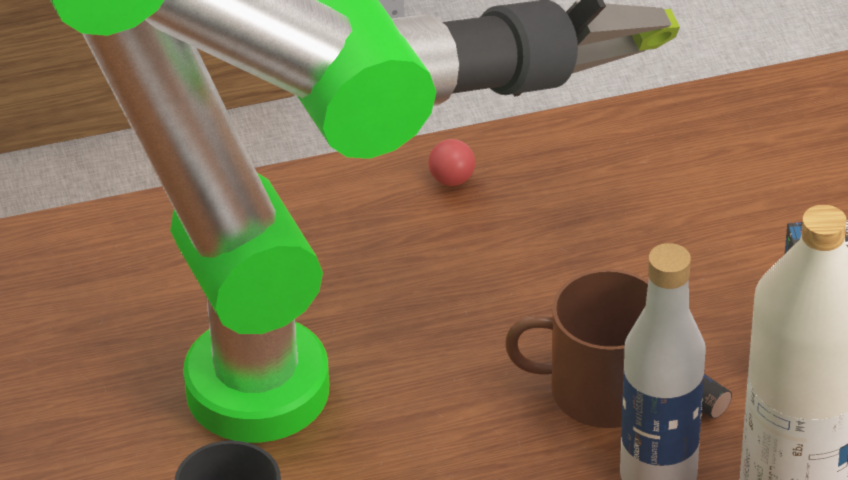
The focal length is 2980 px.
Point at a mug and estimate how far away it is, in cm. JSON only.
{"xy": [574, 336], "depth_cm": 237.9}
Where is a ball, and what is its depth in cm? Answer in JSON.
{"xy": [451, 162], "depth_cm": 251.9}
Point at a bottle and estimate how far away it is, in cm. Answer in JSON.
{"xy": [800, 359], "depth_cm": 209.3}
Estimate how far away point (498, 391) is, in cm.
237.2
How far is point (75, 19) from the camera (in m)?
1.988
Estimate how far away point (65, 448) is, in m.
2.337
